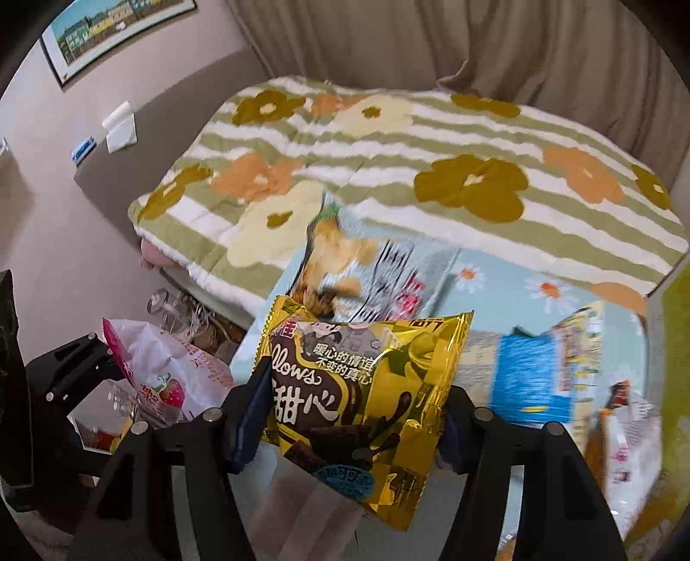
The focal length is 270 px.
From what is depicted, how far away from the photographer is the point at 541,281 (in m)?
0.179

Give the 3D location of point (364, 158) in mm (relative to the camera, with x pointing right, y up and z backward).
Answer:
(45, 325, -571)

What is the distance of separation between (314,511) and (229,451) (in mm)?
94

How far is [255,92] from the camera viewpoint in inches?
31.44

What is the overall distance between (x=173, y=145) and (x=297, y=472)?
106.4cm

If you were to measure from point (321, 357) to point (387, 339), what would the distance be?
0.086 ft

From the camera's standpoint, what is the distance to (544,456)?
0.169 feet

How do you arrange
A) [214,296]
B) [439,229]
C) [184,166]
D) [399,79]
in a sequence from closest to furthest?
1. [439,229]
2. [214,296]
3. [184,166]
4. [399,79]

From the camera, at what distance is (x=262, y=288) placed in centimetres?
44.7

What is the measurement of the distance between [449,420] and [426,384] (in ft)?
0.052

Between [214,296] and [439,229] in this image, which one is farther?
[214,296]

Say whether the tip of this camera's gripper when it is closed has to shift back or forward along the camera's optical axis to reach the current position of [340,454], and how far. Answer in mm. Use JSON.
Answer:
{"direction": "back", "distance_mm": 43}

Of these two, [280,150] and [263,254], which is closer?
[263,254]

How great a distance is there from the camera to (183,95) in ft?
2.161

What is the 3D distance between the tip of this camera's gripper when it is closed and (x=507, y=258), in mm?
363

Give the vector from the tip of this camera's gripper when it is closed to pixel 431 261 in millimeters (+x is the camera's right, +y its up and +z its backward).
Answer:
(54, 58, -34)

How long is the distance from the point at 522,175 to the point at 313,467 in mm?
622

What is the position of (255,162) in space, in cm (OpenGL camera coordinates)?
(-24.6, 36.3, -63.0)

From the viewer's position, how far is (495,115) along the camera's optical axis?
575 millimetres

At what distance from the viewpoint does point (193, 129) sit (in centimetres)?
75.0

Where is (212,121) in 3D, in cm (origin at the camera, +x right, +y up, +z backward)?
(-50.2, 65.9, -75.4)

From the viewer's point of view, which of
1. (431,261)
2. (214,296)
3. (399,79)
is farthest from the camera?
(399,79)

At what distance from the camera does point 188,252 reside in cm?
50.5

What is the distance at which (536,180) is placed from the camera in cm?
42.0

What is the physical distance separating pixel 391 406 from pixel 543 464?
0.058 meters

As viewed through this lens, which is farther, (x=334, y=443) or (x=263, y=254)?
(x=263, y=254)

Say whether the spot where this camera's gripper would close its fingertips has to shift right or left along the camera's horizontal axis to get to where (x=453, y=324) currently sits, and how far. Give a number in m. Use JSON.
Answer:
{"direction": "right", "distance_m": 0.039}
